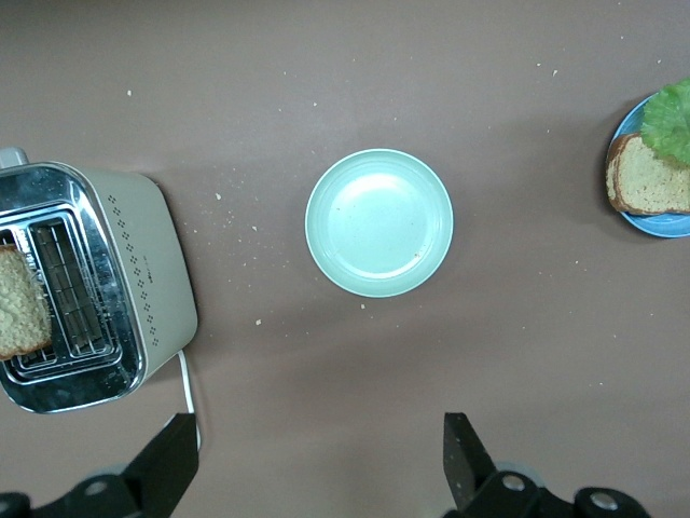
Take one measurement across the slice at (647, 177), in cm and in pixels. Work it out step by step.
Real size ≈ 8.8 cm
Opposite edges: (647, 146), (647, 214)
Size in the image = 214 - 146 = 68 px
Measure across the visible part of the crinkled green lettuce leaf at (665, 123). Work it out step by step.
Real size ≈ 8.9 cm
Opposite edges: (665, 86), (665, 157)
Size in the image = 157 - 86 = 71 px
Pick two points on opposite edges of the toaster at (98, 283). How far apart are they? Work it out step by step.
Real size ≈ 24.0 cm
Opposite edges: (98, 169), (98, 403)
Size in the image = 403 - 169 = 234 px
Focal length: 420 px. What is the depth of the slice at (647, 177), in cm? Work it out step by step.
Distance = focal length · real size / size in the image = 420 · 8.8 / 68 = 54.4 cm
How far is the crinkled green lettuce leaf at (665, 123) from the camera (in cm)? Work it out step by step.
Distance = focal length · real size / size in the image = 420 · 8.9 / 71 = 52.6 cm
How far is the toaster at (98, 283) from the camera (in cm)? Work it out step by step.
Distance = focal length · real size / size in the image = 420 · 24.0 / 234 = 43.1 cm
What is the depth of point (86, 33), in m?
0.542
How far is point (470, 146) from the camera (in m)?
0.568
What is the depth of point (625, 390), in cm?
62.0
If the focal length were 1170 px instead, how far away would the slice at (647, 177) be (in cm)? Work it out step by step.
Distance = focal length · real size / size in the image = 1170 · 8.8 / 68 = 151.4 cm
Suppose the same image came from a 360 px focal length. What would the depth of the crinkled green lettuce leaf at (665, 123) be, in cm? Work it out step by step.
Distance = focal length · real size / size in the image = 360 · 8.9 / 71 = 45.1 cm
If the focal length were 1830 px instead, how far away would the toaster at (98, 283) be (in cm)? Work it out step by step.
Distance = focal length · real size / size in the image = 1830 · 24.0 / 234 = 187.7 cm
